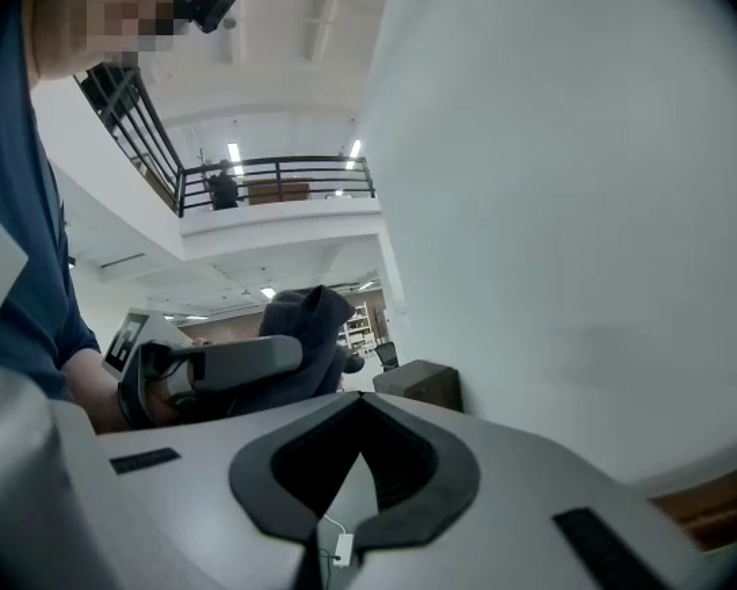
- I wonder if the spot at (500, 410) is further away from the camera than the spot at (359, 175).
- no
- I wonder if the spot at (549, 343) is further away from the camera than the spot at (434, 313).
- no
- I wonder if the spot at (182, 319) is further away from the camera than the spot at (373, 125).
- yes
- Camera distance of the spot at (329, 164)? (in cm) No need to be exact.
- Roughly 314 cm from the viewpoint.
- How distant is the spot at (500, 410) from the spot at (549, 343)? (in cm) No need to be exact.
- ~16 cm
